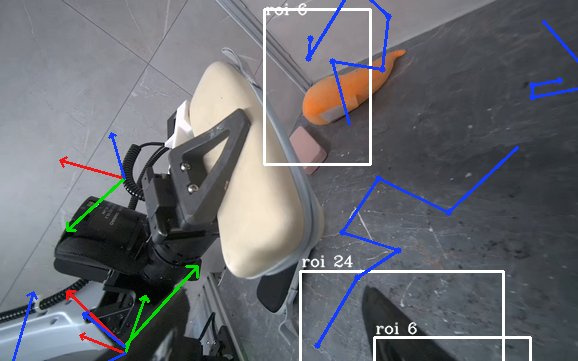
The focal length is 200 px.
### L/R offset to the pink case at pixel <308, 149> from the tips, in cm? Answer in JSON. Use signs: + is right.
{"right_cm": 7.1}

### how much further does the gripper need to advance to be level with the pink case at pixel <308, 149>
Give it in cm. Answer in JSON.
{"value_cm": 41.9}

